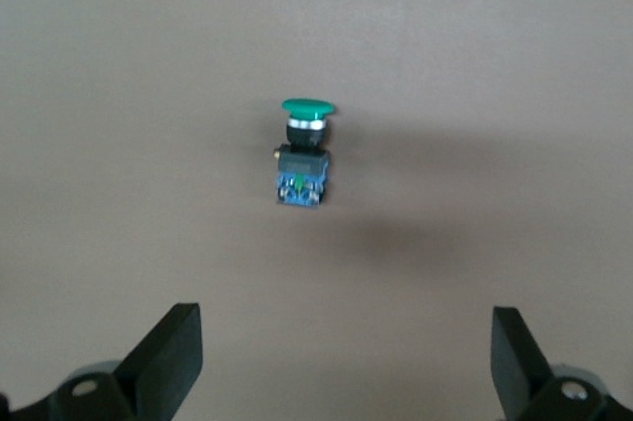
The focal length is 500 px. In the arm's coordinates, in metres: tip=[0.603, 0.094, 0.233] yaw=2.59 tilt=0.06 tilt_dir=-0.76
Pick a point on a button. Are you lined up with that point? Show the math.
Button: at (304, 158)
Going straight down, the gripper lands at: (385, 184)
Gap right in the image ≈ -0.058 m
Gap up in the image ≈ 0.025 m
Image right, in the arm's axes = (cos(yaw), sin(yaw)) = (cos(2.59), sin(2.59)) = (-0.852, 0.524)
Image up, in the arm's axes = (-sin(yaw), cos(yaw)) = (-0.524, -0.852)
Move = gap right × image right + gap up × image up = -0.058 × (-0.852, 0.524) + 0.025 × (-0.524, -0.852) = (0.036, -0.052) m
Target = tip + move = (0.603, 0.094) + (0.036, -0.052) = (0.639, 0.042) m
Distance to move = √(0.036² + (-0.052)²) = 0.063 m
Lined up (within 0.02 m)? 0.063 ≥ 0.02, so no
